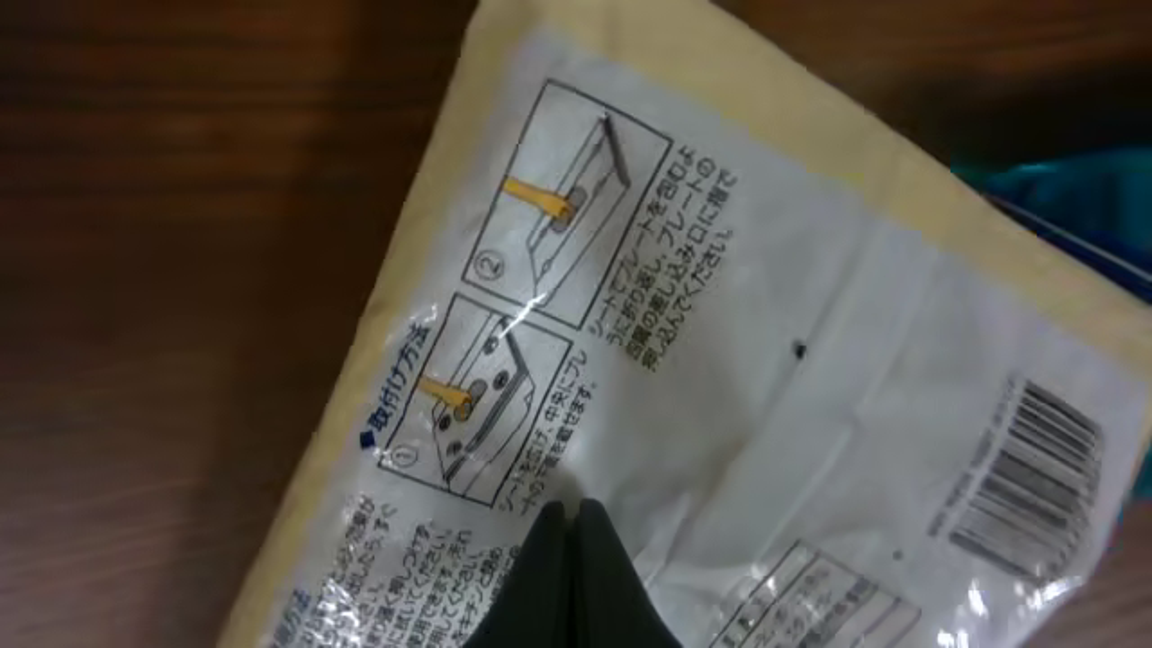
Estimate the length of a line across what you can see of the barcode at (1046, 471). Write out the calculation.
Real span ~ 3.3 cm
Opposite edges: (1000, 567), (1077, 410)
Span in pixels = sqrt((1077 - 1000)**2 + (567 - 410)**2) = 175 px
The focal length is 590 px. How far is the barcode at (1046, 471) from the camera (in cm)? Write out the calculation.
Distance from the camera = focal length * real span / span in pixels = 590 * 3.3 / 175 = 11.1 cm
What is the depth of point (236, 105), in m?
0.10
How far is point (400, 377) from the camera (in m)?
0.09
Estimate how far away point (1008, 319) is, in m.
0.10
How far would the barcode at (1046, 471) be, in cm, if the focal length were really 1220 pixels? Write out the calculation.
Distance from the camera = focal length * real span / span in pixels = 1220 * 3.3 / 175 = 23.0 cm
